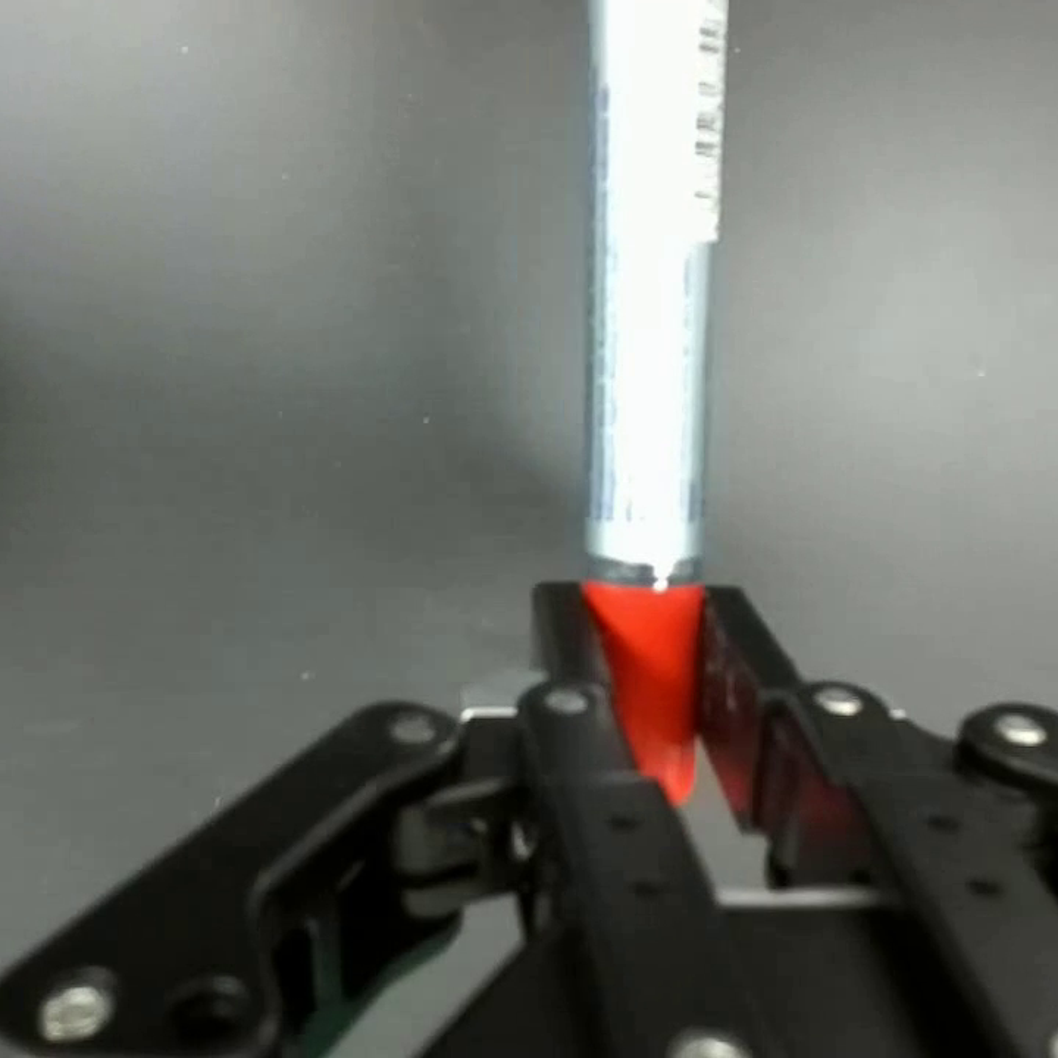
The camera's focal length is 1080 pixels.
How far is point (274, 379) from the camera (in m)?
0.252
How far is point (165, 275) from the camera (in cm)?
24.7
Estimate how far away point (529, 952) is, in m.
0.091
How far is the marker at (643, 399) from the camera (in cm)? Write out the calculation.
Real size ≈ 1.6 cm
Opposite edges: (589, 399), (705, 400)
Size in pixels = √((705 − 589)² + (400 − 399)²) = 116 px
Depth = focal length × real size / size in pixels = 1080 × 1.6 / 116 = 14.9 cm
